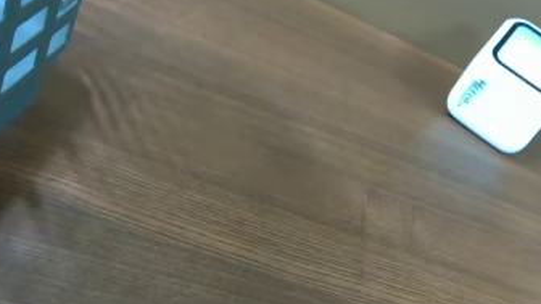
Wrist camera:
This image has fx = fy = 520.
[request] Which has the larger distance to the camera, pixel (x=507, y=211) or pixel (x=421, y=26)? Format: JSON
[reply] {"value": "pixel (x=421, y=26)"}
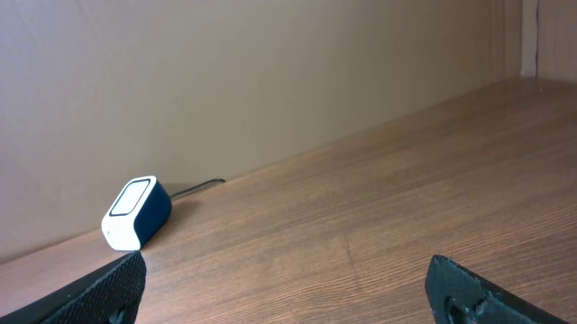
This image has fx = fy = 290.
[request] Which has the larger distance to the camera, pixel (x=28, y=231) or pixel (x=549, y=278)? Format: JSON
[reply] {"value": "pixel (x=28, y=231)"}
